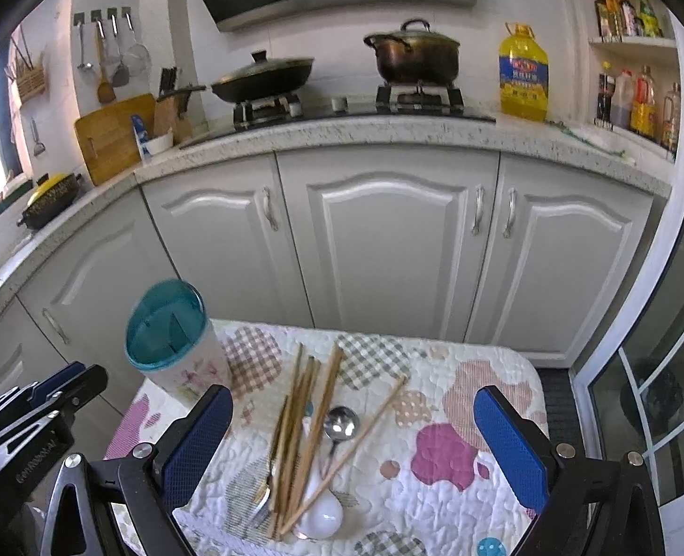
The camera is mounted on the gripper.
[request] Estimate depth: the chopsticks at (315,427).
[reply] 11.7 in
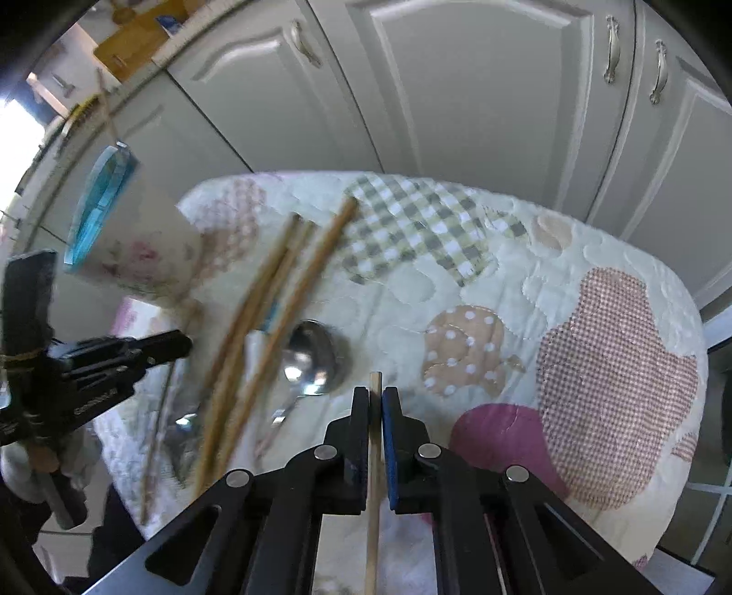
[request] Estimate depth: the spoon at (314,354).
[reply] 5.7 in
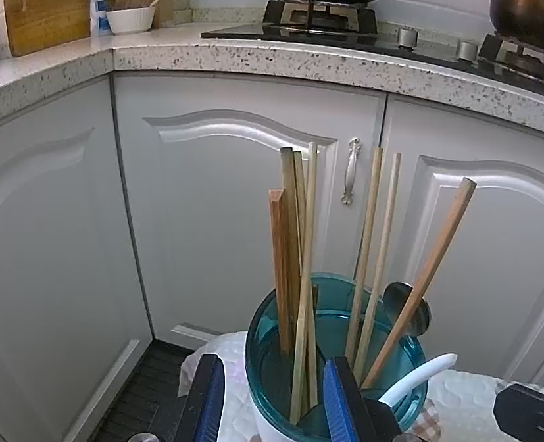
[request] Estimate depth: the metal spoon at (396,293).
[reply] 10.3 in
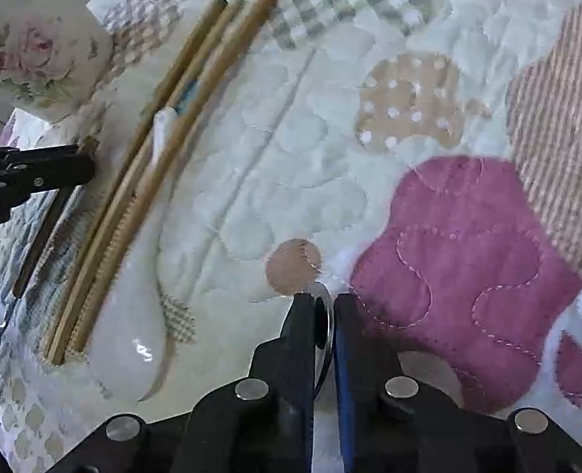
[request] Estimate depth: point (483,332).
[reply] 4.6 in
